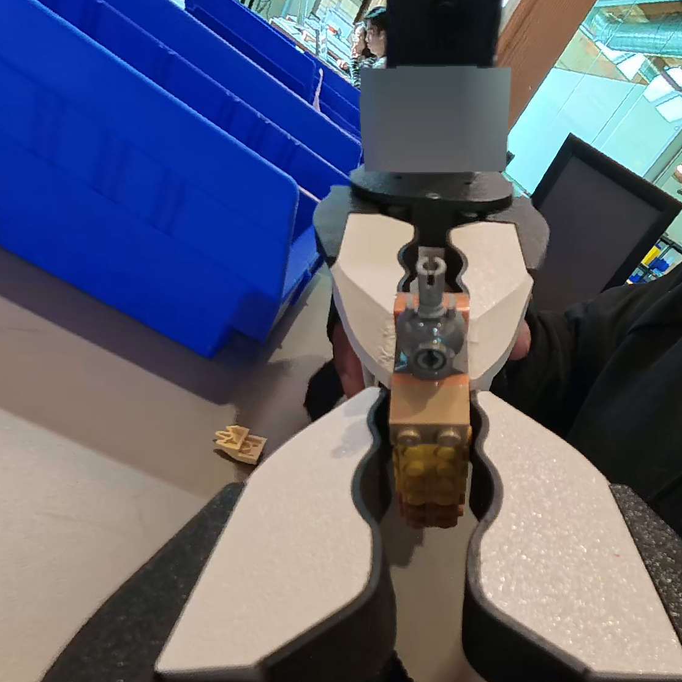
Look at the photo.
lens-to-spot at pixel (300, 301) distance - 38.1 cm
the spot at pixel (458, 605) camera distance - 20.4 cm
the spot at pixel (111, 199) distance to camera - 23.8 cm
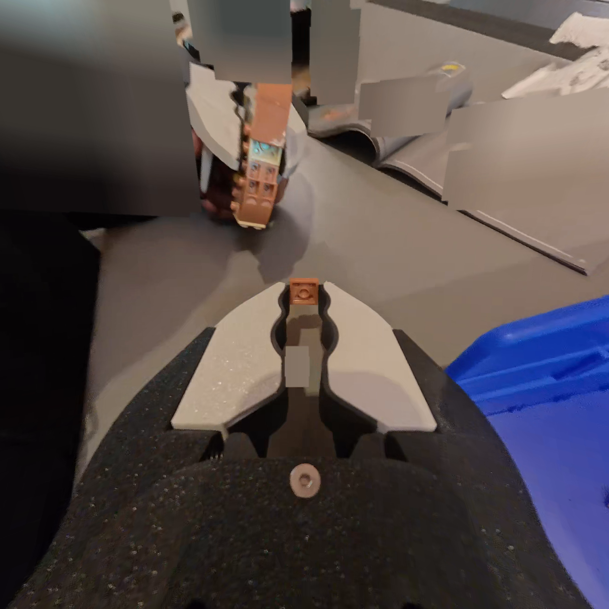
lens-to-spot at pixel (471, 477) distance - 5.4 cm
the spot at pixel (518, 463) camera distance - 12.6 cm
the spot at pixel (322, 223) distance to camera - 24.2 cm
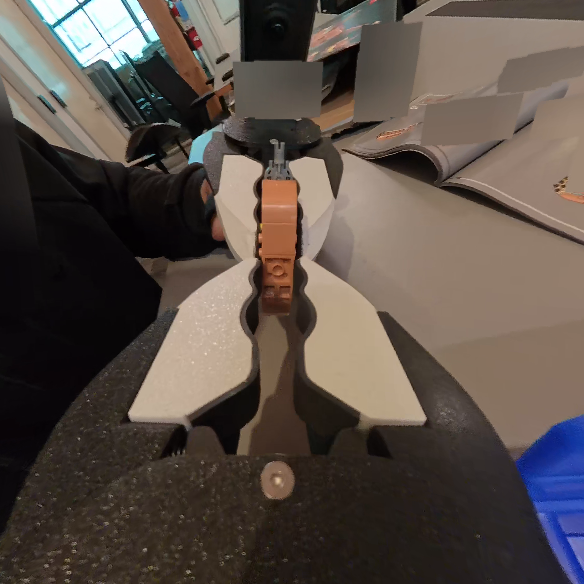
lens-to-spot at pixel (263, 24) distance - 16.1 cm
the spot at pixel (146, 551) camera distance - 4.2 cm
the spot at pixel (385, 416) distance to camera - 6.6 cm
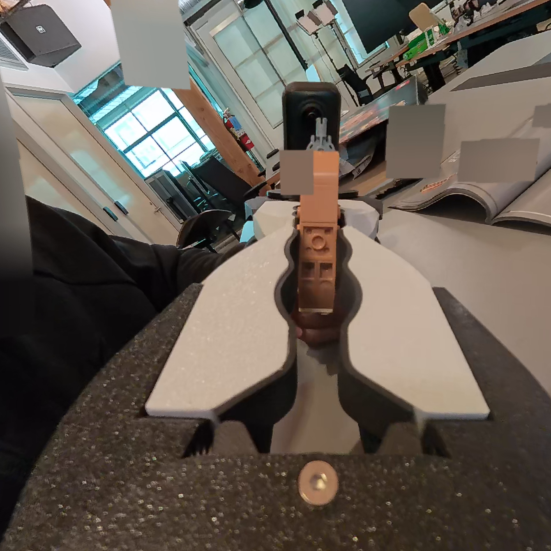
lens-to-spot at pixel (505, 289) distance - 20.2 cm
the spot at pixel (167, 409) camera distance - 6.8 cm
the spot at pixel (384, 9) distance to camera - 439.2 cm
